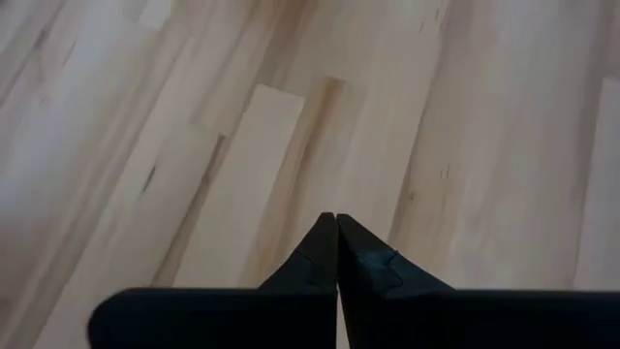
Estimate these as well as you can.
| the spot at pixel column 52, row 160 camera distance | 239 millimetres. |
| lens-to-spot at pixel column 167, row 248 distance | 227 millimetres. |
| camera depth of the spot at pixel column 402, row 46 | 268 millimetres. |
